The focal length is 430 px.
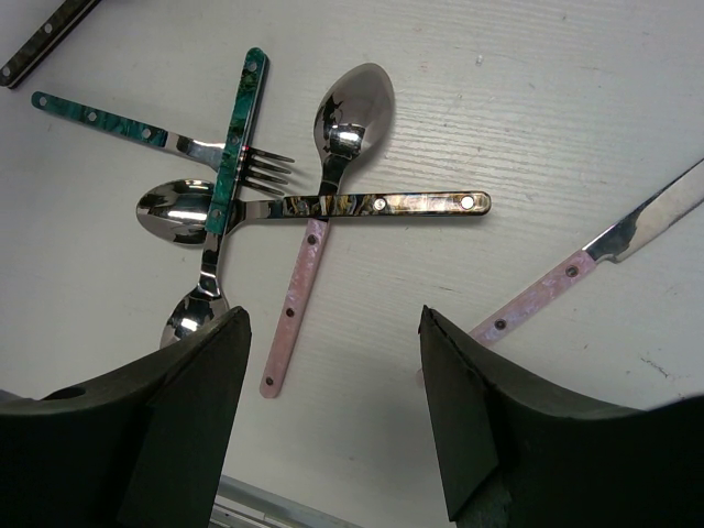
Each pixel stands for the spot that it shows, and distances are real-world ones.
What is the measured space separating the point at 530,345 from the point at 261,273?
16.5 centimetres

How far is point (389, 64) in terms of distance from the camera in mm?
250

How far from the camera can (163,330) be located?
0.959 ft

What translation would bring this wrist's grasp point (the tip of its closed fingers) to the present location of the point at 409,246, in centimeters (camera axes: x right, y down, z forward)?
(4.0, -3.0, 10.1)

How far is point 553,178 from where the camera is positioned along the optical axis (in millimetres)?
231

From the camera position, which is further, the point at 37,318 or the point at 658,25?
the point at 37,318

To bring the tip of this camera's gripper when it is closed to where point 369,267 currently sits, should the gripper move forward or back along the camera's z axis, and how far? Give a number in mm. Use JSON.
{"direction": "forward", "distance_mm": 107}

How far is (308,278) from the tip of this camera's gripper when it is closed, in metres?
0.110

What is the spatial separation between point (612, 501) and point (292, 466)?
0.844ft

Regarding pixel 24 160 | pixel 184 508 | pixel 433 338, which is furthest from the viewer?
pixel 24 160

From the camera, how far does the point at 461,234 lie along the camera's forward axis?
24.3 cm

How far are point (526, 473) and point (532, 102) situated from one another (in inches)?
8.69

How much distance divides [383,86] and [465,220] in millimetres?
91

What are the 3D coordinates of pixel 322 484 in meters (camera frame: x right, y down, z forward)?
(-0.019, 0.135, 0.270)

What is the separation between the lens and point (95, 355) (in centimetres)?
30.7

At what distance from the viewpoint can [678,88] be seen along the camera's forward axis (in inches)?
8.49

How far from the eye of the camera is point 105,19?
0.963ft

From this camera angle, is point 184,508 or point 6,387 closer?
point 184,508

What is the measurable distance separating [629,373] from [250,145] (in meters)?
0.254

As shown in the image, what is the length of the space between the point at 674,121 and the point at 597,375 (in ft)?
0.448

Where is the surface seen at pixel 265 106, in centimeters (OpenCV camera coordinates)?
(-5.4, -10.3, 26.8)

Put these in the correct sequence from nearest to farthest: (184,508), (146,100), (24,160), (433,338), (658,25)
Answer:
1. (184,508)
2. (433,338)
3. (658,25)
4. (146,100)
5. (24,160)

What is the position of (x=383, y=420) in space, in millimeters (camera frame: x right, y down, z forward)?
(19, 90, 259)

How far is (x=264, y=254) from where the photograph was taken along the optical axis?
0.272 meters

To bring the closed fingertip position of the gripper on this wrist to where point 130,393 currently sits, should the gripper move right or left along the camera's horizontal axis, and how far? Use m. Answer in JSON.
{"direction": "left", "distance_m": 0.032}

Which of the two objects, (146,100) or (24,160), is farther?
(24,160)

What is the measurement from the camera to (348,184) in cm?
25.7
